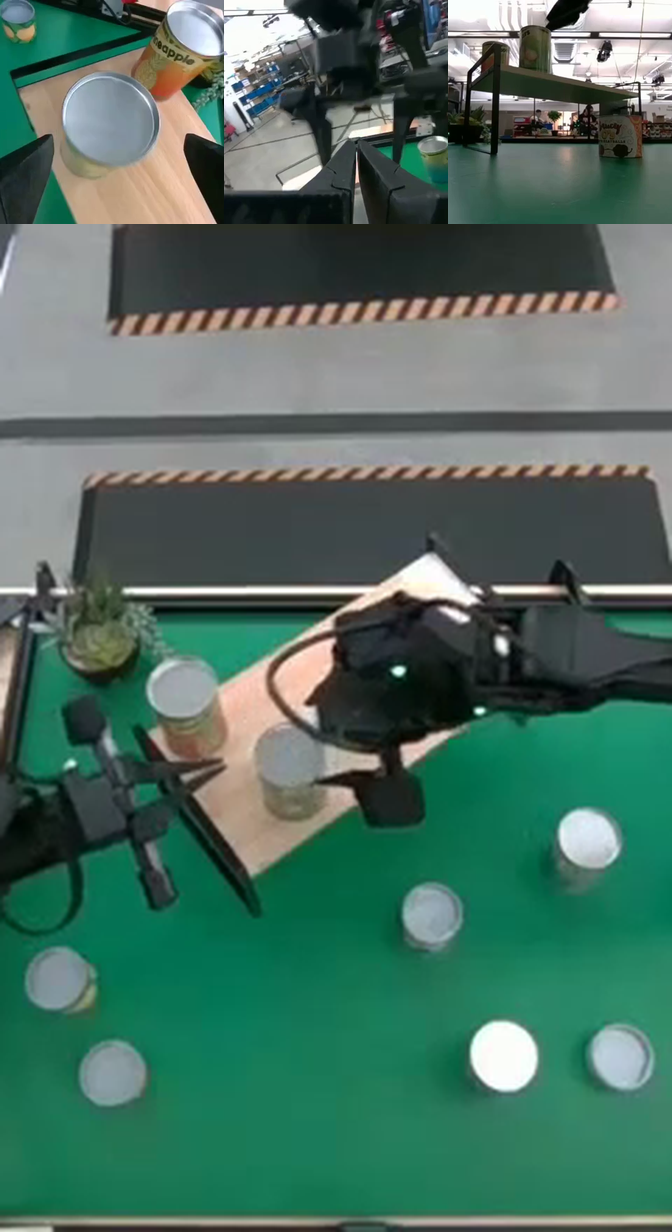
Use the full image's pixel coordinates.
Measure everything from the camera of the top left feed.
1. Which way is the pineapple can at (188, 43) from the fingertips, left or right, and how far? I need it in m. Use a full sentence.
The lateral shift required before the jaws line up with the pineapple can at (188, 43) is 0.06 m right.
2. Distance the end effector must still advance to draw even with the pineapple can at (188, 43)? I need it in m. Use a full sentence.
The forward distance from the fingertips along the approach axis to the pineapple can at (188, 43) is 0.10 m.
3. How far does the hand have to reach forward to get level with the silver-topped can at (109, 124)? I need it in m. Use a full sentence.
Moving straight along its axis, the tool tip reaches the level of the silver-topped can at (109, 124) after 0.04 m.
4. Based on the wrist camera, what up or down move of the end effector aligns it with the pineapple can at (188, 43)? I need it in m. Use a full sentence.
In the tool frame, the pineapple can at (188, 43)'s up/down displacement from the approach line is 0.05 m up.
